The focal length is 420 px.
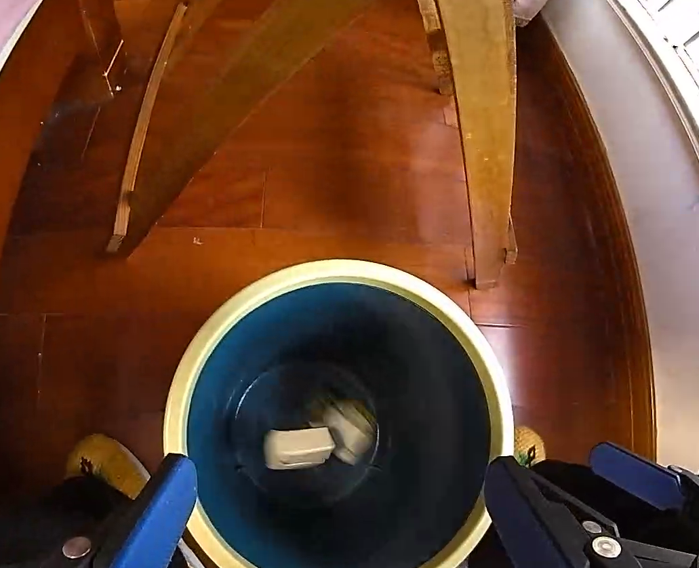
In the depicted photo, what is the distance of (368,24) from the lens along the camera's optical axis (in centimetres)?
74.7

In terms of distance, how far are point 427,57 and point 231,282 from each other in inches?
23.29

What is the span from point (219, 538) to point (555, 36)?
1.08 meters

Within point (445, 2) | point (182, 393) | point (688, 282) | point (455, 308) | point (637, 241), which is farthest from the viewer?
point (637, 241)

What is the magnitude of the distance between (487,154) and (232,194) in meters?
0.38

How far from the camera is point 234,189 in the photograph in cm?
56.4

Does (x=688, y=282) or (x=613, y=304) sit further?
(x=613, y=304)

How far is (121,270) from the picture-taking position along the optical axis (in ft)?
1.62

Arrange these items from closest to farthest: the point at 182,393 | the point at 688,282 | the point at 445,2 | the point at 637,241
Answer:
the point at 445,2 → the point at 182,393 → the point at 688,282 → the point at 637,241

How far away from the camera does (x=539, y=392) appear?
1.896ft

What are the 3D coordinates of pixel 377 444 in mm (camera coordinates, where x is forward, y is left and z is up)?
(469, -35, -190)

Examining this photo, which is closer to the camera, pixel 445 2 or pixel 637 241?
pixel 445 2

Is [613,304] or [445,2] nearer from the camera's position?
[445,2]

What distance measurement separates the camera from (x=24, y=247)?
0.47 meters

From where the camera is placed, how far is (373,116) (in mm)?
658

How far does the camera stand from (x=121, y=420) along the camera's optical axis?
1.437 feet

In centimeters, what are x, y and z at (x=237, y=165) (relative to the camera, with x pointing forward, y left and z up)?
(57.7, 15.9, 17.7)

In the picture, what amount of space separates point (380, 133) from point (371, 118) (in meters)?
0.03

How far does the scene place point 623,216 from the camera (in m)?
0.63

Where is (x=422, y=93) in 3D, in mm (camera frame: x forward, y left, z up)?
(704, -133, 355)

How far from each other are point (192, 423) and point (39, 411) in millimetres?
338

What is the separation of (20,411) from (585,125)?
1071 mm

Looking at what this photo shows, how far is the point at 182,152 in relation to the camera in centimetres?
29.5
